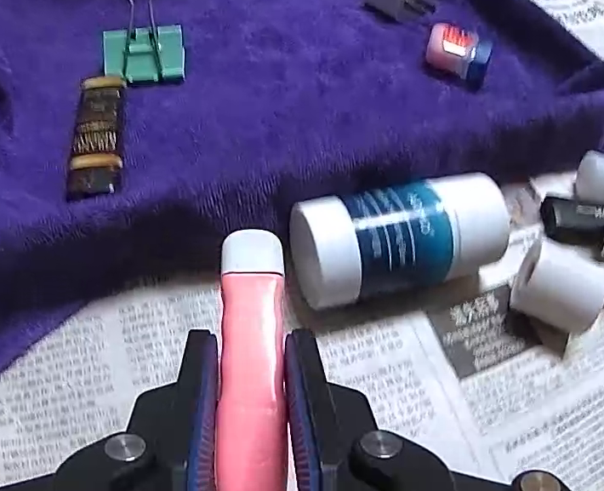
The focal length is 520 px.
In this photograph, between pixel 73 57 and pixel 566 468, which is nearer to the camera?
pixel 566 468

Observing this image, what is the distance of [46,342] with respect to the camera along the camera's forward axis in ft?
0.541

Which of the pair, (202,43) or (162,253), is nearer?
(162,253)

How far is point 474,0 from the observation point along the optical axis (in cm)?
32.2

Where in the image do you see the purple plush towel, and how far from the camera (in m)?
(257, 100), 0.244 m

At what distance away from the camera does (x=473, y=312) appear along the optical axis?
19.1 centimetres

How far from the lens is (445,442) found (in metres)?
0.161

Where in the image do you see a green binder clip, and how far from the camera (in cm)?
[145, 54], 24.1 cm

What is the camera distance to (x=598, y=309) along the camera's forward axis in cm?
16.5

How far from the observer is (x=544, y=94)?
27.4 cm

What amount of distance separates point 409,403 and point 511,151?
118mm

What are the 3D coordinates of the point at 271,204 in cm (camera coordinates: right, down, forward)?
(-1.0, -1.4, 17.6)

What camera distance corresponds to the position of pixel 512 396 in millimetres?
172

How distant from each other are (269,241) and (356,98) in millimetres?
143

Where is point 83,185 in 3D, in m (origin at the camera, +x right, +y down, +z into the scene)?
(-0.085, -0.023, 0.191)

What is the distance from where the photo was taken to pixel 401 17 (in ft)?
0.994

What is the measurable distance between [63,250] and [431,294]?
13.2 cm

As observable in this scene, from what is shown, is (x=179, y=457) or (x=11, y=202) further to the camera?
(x=11, y=202)

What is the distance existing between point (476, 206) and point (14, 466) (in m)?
0.177
